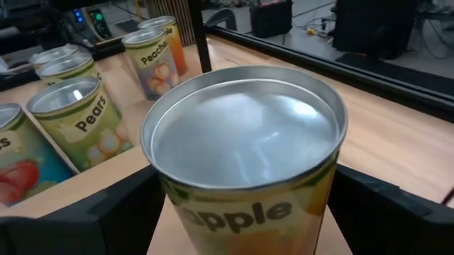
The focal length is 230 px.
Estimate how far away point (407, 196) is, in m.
0.069
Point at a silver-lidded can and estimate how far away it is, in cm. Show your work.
Position in the image: (145, 42)
Edge pixels: (135, 69), (171, 55)
Apparent size = sqrt((171 - 135)^2 + (69 - 55)^2) = 39 px
Actual size ≈ 5.9 cm
Distance from the camera = focal length * actual size / apparent size = 230 * 5.9 / 39 = 34.8 cm
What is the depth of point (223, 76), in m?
0.108
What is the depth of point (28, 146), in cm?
21.1
